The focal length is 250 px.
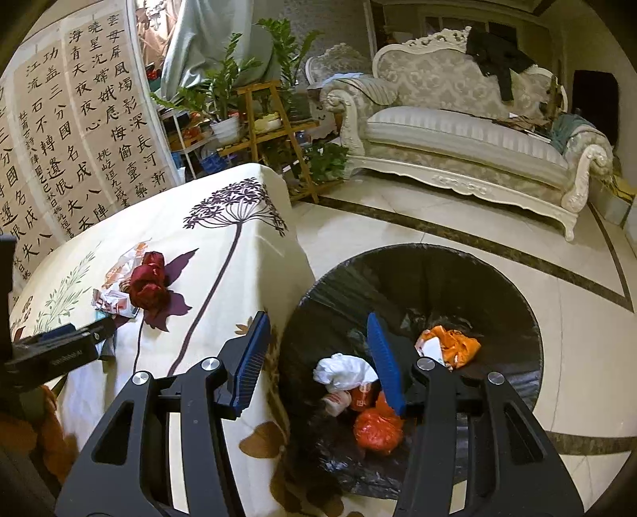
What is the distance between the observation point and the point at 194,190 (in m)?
0.368

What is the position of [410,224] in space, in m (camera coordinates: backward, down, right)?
(-1.220, -0.167, 0.476)

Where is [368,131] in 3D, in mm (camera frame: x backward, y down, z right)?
(-1347, -765, 303)

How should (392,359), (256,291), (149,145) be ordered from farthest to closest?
(149,145) > (256,291) > (392,359)

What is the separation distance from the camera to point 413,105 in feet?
5.059

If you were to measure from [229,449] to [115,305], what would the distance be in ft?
0.575

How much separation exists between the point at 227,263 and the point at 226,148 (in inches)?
43.31

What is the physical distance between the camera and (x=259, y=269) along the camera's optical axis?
0.205m

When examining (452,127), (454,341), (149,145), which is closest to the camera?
(454,341)

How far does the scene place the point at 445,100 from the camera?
138.1 cm

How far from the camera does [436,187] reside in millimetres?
1430

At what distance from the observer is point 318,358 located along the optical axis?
0.816 ft

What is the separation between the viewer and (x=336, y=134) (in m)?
2.520

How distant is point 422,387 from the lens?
66 millimetres

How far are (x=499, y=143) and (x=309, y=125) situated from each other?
1.033m

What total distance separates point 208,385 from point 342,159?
4.801 feet

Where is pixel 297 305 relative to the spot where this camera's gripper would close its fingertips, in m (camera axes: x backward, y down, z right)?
(-0.131, 0.016, -0.024)

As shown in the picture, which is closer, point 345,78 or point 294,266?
point 294,266

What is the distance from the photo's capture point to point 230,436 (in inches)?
4.04

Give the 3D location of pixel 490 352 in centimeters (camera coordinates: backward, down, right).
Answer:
(-22.8, 11.7, 20.8)

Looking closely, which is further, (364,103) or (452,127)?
(364,103)

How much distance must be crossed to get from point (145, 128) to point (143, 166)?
0.174m

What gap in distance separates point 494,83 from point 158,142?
83.33 inches

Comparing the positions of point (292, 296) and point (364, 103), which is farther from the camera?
point (364, 103)

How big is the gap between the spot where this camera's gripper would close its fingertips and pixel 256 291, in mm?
74

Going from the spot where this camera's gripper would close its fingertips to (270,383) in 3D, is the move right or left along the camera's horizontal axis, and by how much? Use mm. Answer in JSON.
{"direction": "left", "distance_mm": 33}

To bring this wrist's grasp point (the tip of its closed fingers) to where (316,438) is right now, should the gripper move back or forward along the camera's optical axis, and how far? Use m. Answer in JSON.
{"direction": "forward", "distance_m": 0.025}
